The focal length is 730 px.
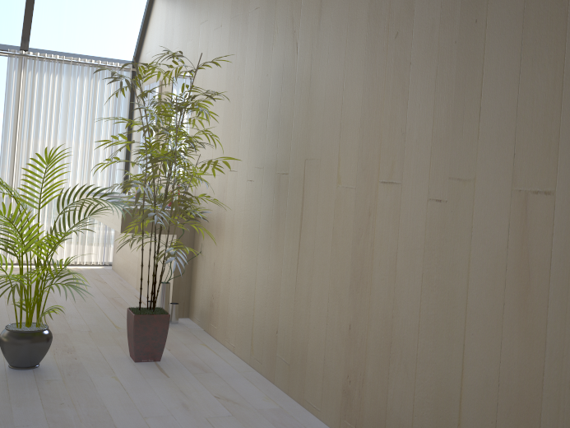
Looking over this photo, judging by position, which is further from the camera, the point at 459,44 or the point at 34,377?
the point at 34,377

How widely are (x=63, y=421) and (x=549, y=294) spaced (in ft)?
6.77

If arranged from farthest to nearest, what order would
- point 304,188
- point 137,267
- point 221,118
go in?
1. point 137,267
2. point 221,118
3. point 304,188

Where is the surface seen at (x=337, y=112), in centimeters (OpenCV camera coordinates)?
(24, -46, 330)

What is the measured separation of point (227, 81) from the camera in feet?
15.8

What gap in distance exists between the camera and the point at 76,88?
23.9 ft

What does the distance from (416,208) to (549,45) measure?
0.82 meters

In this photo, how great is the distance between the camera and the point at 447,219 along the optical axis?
2.51m

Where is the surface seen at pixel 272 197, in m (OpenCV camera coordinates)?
(-0.07, -0.09, 3.98)

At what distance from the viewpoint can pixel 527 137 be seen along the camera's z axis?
2.15m

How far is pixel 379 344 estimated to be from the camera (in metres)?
2.89

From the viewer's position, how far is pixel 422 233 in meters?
2.64

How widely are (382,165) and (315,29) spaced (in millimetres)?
1003

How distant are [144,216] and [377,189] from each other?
4.66 feet

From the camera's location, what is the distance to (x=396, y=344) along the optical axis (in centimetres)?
277

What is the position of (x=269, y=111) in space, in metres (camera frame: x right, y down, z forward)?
(-0.09, -0.58, 4.08)

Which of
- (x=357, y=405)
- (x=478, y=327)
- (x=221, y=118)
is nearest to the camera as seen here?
(x=478, y=327)

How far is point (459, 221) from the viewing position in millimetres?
2442

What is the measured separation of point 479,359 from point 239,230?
2326 millimetres

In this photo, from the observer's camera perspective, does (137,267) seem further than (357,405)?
Yes

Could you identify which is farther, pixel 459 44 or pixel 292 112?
pixel 292 112

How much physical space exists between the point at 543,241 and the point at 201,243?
3.30m

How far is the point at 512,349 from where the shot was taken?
2182 millimetres
